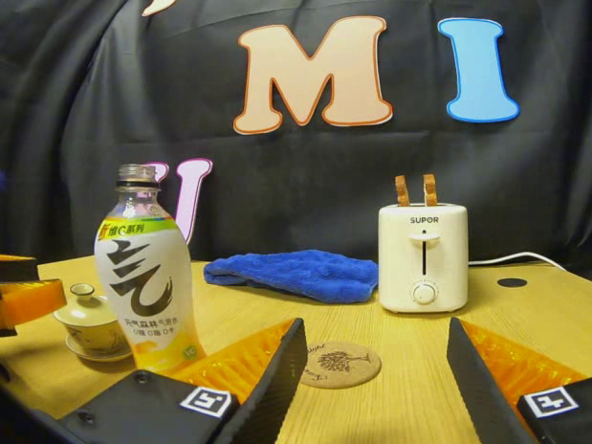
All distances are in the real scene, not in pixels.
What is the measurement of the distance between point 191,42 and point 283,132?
50.4 cm

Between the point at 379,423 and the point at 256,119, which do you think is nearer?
the point at 379,423

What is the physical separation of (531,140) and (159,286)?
0.743m

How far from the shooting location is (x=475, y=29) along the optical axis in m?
0.513

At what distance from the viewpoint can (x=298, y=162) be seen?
73.0cm

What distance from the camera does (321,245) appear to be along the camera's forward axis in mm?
761

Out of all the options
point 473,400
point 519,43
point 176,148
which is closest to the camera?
point 473,400

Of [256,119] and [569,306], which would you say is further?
[256,119]

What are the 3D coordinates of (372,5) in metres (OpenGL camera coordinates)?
(0.151, 0.622, -0.585)

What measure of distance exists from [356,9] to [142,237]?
78.0 cm

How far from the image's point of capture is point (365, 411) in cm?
21.6

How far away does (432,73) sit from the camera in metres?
0.578

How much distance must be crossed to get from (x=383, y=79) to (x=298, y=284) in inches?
21.00

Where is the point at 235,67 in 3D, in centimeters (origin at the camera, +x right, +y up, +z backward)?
(-19.2, 45.9, -73.4)

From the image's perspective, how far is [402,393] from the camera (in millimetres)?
235

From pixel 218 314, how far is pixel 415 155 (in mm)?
545

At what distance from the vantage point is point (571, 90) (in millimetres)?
446

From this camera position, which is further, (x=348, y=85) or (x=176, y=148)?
(x=176, y=148)

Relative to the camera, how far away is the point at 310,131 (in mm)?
698

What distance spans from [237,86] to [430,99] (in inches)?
19.69

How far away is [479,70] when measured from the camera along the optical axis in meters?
0.534

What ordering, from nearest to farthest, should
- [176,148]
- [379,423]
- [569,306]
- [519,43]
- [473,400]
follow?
[473,400]
[379,423]
[569,306]
[519,43]
[176,148]

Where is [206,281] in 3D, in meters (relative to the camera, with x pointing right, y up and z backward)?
(-0.198, -0.145, -0.635)
